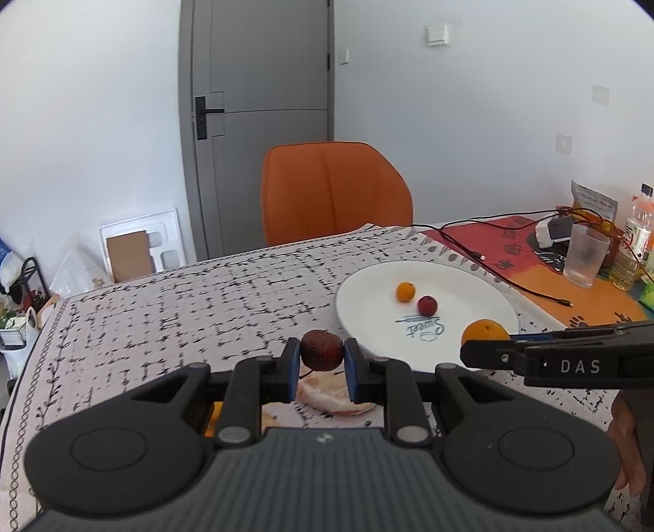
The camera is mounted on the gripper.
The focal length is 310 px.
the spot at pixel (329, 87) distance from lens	157.2 centimeters
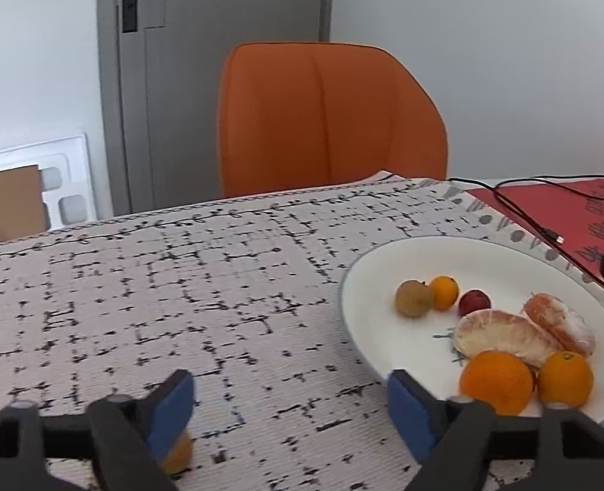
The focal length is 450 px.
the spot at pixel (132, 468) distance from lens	6.6 centimeters
